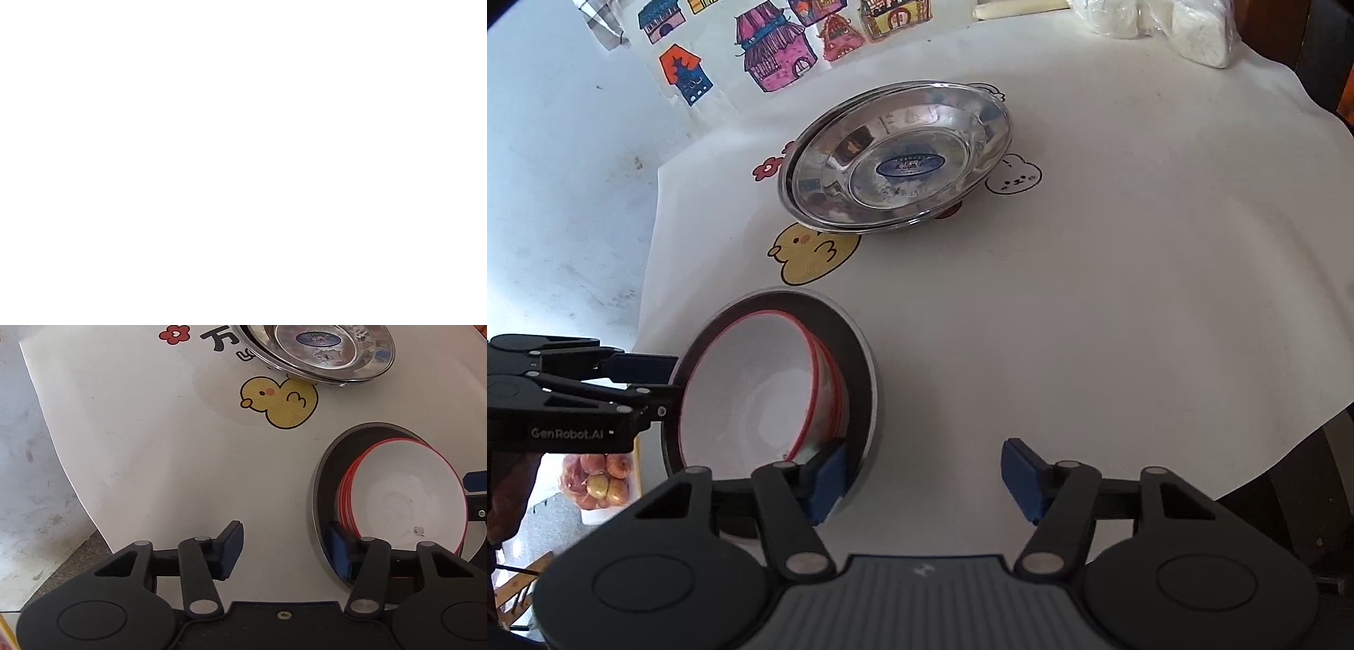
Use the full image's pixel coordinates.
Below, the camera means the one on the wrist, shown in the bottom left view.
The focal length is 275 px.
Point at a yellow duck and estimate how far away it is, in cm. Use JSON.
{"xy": [277, 400], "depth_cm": 23.4}
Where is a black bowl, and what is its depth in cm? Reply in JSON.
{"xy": [318, 480], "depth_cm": 15.3}
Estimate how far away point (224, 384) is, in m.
0.227
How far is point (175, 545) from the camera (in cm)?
16.4
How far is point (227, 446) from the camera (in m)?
0.204
